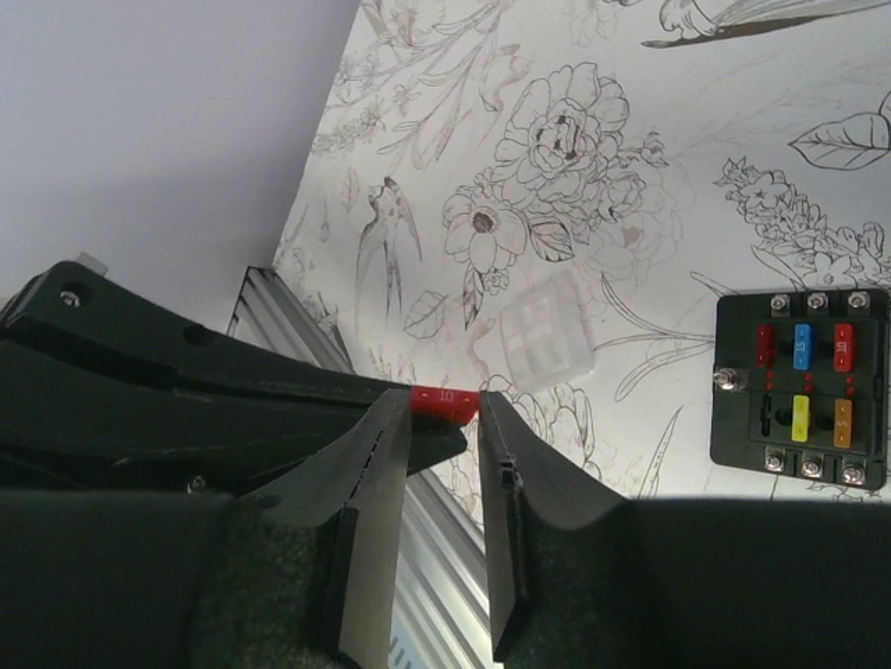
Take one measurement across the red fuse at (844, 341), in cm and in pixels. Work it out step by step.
Physical size ≈ 1.9 cm
Opposite edges: (844, 324), (844, 371)
Apparent size = 371 − 324 = 47 px
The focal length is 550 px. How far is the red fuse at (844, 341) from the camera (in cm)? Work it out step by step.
Distance from the camera = focal length × physical size / apparent size = 550 × 1.9 / 47 = 22.2 cm
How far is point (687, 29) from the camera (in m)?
0.312
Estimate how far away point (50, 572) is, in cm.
3.1
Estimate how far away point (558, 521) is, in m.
0.065
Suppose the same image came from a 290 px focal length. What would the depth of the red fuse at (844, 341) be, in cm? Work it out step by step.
Distance from the camera = focal length × physical size / apparent size = 290 × 1.9 / 47 = 11.7 cm
